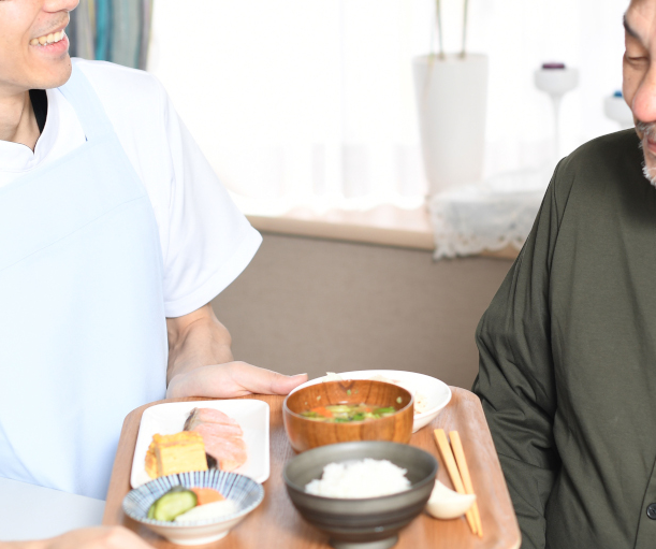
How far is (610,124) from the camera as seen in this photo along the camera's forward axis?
3.25 meters

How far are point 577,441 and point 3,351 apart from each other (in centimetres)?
83

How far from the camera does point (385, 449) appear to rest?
1.10 m

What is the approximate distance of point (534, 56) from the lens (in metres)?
3.27

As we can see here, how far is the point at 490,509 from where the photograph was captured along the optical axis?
1.09 m

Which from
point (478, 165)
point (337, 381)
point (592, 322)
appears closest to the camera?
point (337, 381)

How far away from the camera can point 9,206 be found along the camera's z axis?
1497 mm

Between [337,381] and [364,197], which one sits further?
[364,197]

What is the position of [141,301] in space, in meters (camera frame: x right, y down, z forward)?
(-0.30, 0.04, 1.68)

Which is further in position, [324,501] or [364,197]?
[364,197]

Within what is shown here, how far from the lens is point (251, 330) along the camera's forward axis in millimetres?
3840

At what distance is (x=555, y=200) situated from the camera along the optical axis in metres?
1.63

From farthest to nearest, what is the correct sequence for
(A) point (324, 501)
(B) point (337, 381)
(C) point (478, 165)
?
(C) point (478, 165) → (B) point (337, 381) → (A) point (324, 501)

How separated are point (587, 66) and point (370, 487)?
2479 millimetres

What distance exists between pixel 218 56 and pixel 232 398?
242cm

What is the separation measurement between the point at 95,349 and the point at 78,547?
0.62 metres

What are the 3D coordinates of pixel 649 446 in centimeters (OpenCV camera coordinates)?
(44, 24, 144)

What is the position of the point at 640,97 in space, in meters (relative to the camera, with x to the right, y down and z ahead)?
(0.40, -0.23, 1.32)

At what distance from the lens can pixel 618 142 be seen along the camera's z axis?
1649mm

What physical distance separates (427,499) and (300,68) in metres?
2.74

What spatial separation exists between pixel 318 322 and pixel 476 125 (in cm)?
92

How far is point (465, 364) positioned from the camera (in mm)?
3478

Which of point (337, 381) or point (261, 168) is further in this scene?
point (261, 168)
